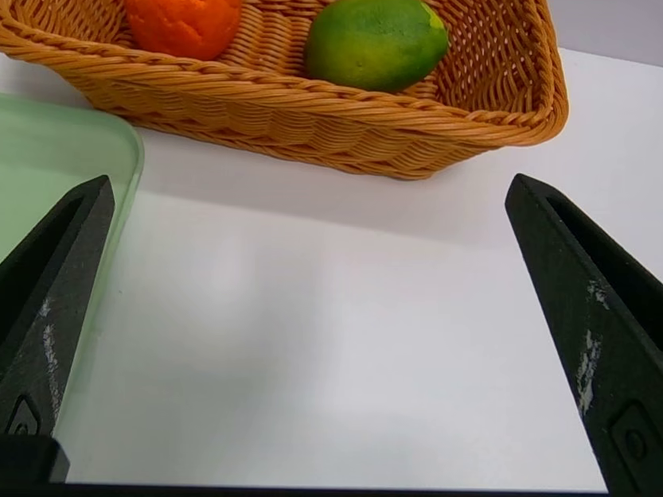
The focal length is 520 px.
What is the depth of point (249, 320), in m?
0.275
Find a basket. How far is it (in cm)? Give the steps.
Pixel: (239, 100)
Opposite edges: (1, 51), (556, 51)
Size in the image = 556 − 1 = 555 px
Physical size ≈ 28.2 cm
Distance from the camera = focal length × physical size ÷ size in the image = 520 × 28.2 ÷ 555 = 26.4 cm
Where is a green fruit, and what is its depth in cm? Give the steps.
Pixel: (377, 33)
Opposite edges: (310, 27), (445, 53)
Size in the image = √((445 − 310)² + (53 − 27)²) = 137 px
Physical size ≈ 8.2 cm
Distance from the camera = focal length × physical size ÷ size in the image = 520 × 8.2 ÷ 137 = 31.1 cm
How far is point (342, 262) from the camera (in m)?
0.302
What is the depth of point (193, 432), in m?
0.240
